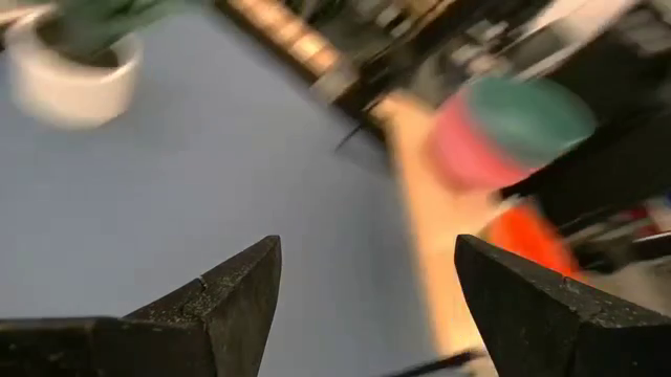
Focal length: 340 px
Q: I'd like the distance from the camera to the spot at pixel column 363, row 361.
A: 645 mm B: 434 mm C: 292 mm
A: B
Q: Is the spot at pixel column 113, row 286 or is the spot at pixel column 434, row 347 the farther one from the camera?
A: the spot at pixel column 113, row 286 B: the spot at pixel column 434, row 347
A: B
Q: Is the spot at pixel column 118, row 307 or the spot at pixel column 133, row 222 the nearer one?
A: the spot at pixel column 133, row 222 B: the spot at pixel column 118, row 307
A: B
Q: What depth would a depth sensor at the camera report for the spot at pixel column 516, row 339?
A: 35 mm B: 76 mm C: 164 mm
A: B
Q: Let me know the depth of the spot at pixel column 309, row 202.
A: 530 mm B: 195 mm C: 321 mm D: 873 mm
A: A
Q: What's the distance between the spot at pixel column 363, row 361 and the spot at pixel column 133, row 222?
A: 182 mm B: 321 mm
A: B
